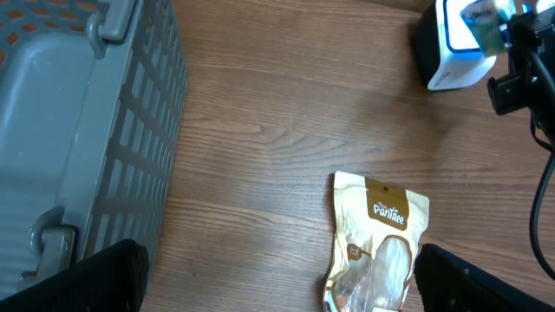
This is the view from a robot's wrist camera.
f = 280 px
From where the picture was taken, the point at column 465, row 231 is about 420 mm away.
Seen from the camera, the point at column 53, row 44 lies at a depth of 392 mm.
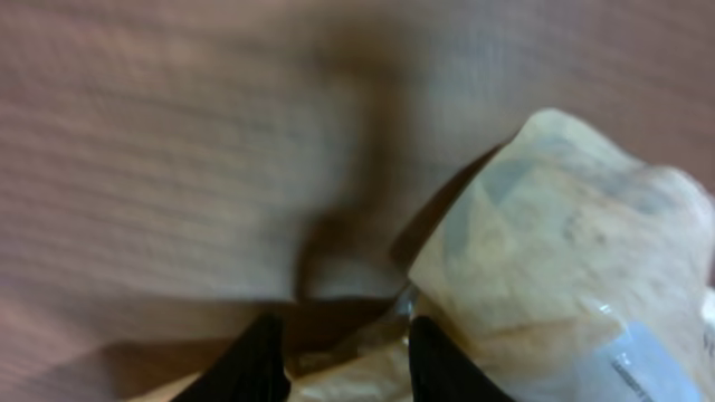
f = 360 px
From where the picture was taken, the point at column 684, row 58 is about 87 mm away.
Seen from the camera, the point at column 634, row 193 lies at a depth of 96 mm.
